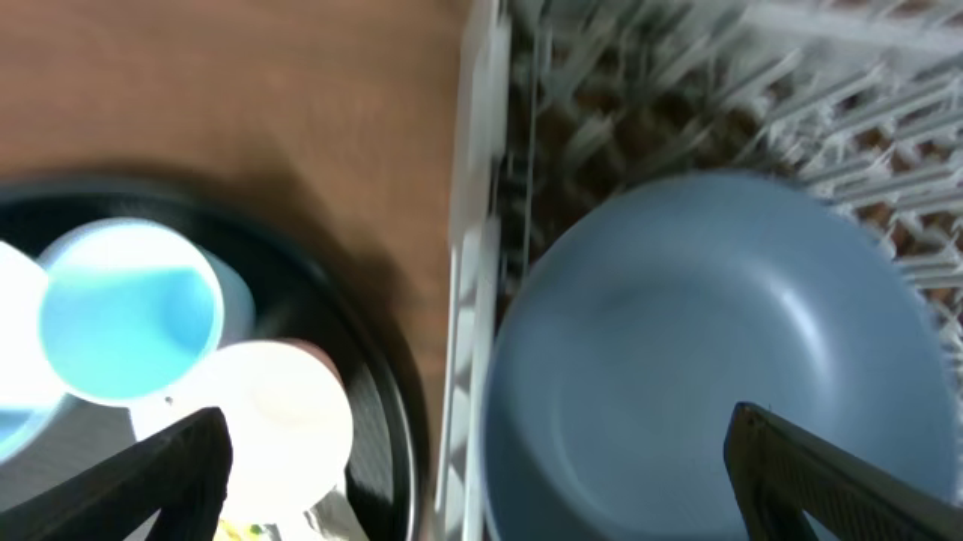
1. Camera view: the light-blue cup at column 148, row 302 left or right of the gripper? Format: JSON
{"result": "left"}
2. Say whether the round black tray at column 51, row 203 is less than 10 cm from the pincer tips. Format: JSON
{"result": false}
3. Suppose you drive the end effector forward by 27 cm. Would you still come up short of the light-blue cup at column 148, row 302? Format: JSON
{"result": false}
